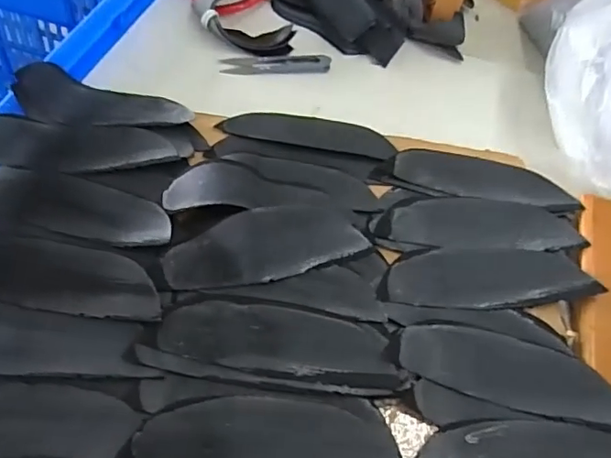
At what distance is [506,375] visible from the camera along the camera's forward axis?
1.061 feet

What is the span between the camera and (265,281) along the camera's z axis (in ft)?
1.09

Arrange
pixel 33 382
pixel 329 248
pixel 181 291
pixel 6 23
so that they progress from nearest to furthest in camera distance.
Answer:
pixel 33 382, pixel 181 291, pixel 329 248, pixel 6 23

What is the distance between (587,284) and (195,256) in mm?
259

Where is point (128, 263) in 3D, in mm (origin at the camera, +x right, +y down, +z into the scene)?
(-111, 22, 326)

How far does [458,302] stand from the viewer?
13.74 inches

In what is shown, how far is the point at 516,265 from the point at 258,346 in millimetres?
188

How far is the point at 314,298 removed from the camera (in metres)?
0.33

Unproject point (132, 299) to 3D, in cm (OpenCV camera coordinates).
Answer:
(-10.4, 4.3, 31.0)

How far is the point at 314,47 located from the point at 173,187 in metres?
0.23

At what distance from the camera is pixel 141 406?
0.910 ft

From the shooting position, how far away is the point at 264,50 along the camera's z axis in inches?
19.80

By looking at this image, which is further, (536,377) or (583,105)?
(583,105)

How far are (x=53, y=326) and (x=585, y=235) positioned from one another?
1.194ft

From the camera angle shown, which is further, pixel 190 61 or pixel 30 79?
pixel 190 61

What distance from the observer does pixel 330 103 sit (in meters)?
0.47

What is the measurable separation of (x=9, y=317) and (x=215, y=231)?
0.429 feet

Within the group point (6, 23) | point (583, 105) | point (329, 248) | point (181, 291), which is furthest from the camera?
point (6, 23)

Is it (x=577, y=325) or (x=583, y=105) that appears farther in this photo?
(x=583, y=105)

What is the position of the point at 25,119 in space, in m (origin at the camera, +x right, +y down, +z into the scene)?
(-0.203, -0.079, 0.370)

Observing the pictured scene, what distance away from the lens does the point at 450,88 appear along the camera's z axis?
1.674 feet

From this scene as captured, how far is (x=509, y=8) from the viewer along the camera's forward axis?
2.081 ft

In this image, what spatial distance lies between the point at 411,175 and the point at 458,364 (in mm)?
150
